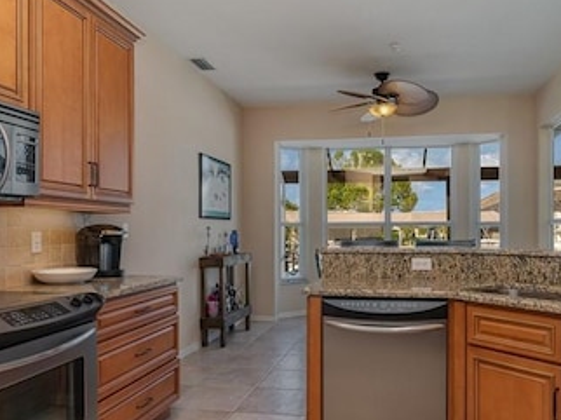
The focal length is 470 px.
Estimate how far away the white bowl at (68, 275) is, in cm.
257.0
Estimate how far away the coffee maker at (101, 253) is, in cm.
291.0
